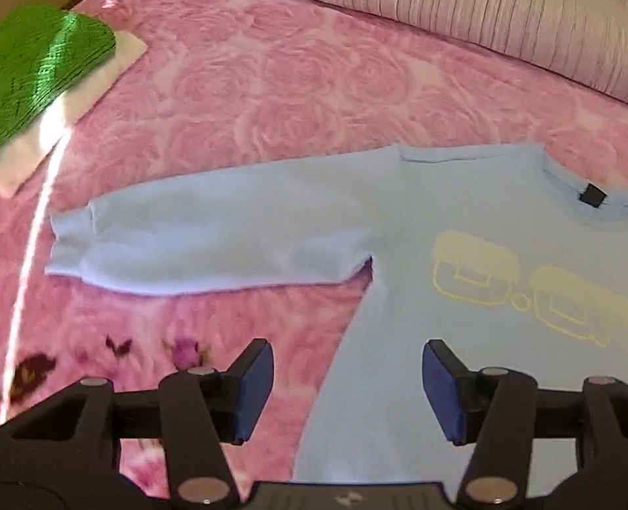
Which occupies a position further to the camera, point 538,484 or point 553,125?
point 553,125

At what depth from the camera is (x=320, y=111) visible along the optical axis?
658 mm

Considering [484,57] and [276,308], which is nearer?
[276,308]

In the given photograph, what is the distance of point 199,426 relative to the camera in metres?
0.082

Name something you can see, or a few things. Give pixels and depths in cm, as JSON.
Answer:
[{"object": "light blue sweatshirt", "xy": [523, 310], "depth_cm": 49.9}, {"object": "pink floral bedspread", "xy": [291, 74], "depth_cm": 69.6}, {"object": "white garment", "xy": [26, 158], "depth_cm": 55.1}]

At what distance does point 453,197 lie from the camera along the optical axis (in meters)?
0.580

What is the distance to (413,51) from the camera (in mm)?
728

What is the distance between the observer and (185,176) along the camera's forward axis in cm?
58.6

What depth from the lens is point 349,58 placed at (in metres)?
0.716

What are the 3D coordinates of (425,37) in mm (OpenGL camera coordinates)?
(183, 363, -745)

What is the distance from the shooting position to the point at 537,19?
658 mm

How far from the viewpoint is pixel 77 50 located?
583 millimetres

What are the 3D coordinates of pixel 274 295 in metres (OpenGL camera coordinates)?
(-0.041, -0.042, -0.511)

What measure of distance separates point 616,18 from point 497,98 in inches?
11.22

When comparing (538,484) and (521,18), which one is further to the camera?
(521,18)

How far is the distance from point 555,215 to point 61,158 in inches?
25.87

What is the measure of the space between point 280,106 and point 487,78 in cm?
33.0

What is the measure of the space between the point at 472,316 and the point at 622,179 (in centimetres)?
35.6
